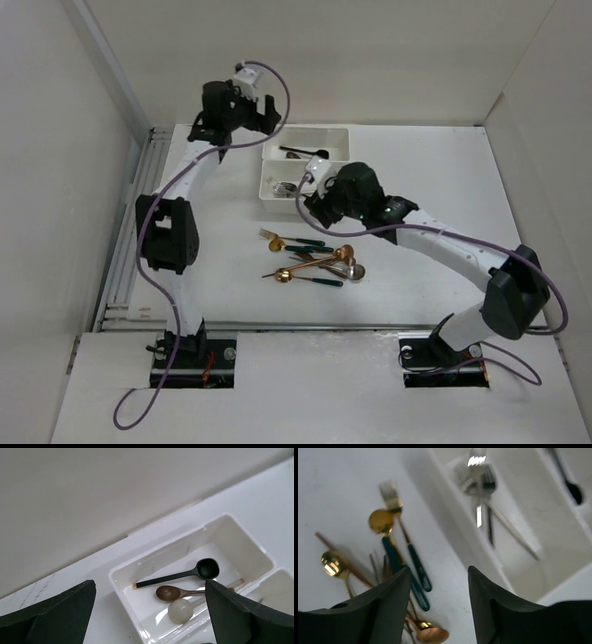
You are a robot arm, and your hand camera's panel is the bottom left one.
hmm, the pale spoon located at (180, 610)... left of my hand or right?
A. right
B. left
A
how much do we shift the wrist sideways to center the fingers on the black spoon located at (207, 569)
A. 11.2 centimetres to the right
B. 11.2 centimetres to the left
A
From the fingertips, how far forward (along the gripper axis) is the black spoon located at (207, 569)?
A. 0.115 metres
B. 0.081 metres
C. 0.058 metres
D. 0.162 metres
D
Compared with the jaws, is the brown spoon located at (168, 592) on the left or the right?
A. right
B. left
A
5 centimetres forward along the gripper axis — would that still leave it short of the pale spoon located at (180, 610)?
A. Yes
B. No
A
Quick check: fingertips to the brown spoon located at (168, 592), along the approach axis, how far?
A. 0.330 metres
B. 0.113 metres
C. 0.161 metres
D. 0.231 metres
B
